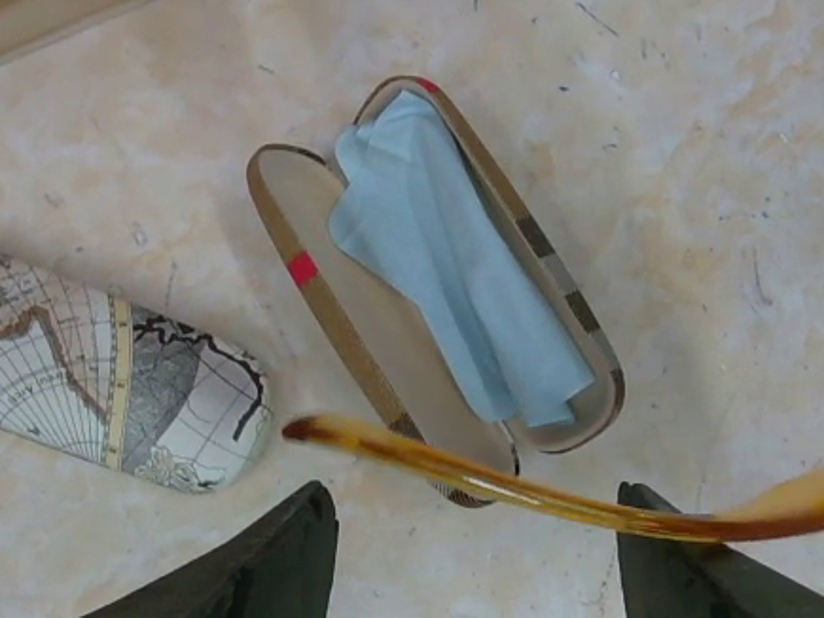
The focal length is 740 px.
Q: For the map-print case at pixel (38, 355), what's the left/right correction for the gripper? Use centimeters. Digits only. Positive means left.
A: 15.7
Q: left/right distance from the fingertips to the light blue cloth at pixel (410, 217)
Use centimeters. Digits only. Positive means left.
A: 2.8
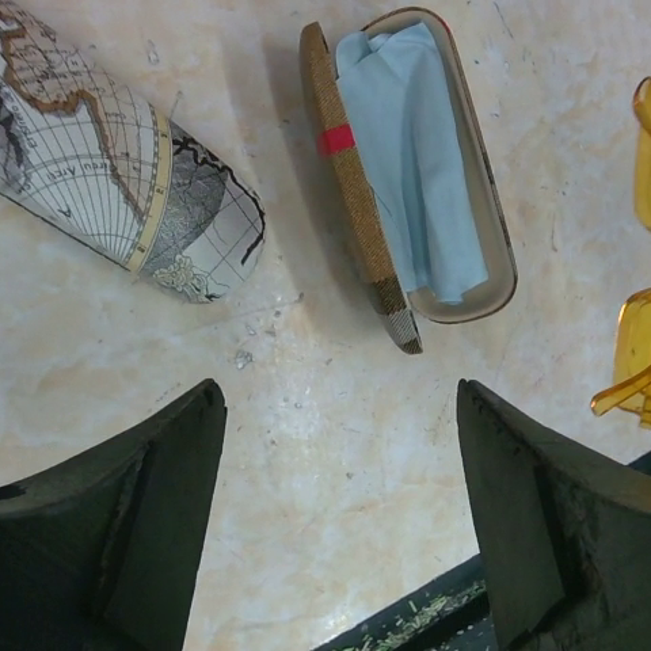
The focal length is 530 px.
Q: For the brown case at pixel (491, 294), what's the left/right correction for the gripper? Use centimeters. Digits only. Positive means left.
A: -8.0
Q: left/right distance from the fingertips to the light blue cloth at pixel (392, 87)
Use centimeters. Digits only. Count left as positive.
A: -2.5
